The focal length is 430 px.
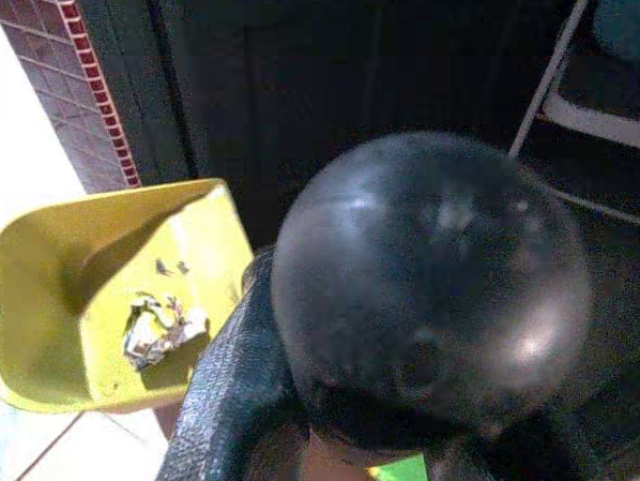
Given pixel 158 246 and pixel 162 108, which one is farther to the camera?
pixel 162 108

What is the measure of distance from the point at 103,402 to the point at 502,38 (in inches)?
39.53

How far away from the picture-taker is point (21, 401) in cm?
40.7

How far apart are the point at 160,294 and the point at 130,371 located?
0.340 ft

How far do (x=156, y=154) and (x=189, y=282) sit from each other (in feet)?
1.000

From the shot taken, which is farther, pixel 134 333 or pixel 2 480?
pixel 2 480

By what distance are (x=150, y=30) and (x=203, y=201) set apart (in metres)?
0.264

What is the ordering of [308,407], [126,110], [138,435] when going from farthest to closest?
[138,435]
[126,110]
[308,407]

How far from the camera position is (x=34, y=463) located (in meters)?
0.794

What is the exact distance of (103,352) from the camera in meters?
0.546

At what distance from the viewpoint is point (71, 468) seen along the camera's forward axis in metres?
0.788

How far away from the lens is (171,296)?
0.584 metres

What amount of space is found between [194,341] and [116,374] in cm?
10.1

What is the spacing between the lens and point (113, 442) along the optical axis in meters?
0.816

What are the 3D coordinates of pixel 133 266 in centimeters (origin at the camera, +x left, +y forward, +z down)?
(25.7, 59.2, 3.5)

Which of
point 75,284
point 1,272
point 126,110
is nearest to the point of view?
point 1,272

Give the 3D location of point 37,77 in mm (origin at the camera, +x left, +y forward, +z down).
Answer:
(422, 642, -244)

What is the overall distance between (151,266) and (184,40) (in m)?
0.345

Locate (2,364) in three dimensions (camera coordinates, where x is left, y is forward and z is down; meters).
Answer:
(0.311, 0.420, 0.121)

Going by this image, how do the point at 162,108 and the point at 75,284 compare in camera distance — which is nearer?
the point at 75,284

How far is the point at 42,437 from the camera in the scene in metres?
0.821

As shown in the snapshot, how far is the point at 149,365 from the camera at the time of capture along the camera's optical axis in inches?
21.47

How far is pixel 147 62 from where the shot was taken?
65.5 cm
